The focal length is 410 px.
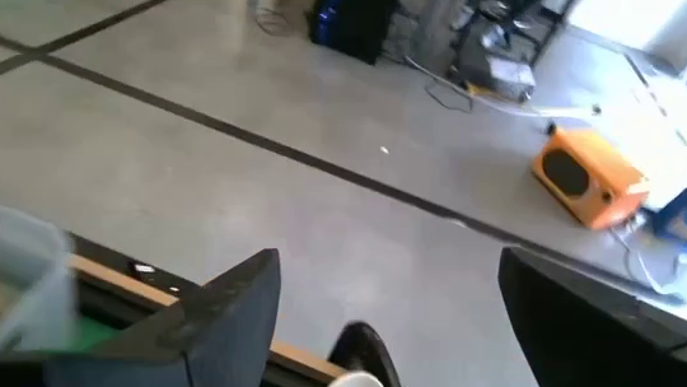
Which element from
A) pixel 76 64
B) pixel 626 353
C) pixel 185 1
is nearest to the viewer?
pixel 626 353

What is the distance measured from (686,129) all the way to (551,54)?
1133mm

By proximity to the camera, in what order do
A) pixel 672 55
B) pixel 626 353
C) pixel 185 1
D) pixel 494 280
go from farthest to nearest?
pixel 672 55, pixel 185 1, pixel 494 280, pixel 626 353

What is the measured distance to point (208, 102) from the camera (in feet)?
6.149

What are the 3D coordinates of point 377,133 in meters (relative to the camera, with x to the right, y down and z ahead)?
(0.167, -0.297, 2.046)

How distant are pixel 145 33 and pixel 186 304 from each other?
2467mm

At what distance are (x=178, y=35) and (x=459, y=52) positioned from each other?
1.730 meters

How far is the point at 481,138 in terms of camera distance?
2275 mm

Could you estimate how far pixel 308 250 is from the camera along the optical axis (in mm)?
1419

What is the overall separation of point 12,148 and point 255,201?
83.2 cm

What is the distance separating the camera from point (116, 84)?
1.800 metres

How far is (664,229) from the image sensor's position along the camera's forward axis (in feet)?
6.739

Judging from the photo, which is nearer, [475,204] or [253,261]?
[253,261]

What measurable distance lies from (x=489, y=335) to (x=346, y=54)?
6.190 ft

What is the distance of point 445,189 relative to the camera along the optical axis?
1866mm

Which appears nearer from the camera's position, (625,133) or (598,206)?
(598,206)

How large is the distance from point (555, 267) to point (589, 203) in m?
2.129

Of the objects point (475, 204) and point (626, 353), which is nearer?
point (626, 353)

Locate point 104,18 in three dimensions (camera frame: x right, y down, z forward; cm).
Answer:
(-124.9, -91.6, 216.7)

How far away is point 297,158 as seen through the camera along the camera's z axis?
175.3cm

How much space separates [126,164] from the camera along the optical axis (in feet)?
4.857

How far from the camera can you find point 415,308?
1360 mm

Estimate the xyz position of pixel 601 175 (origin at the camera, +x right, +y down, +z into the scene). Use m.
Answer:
(1.171, -0.083, 1.859)
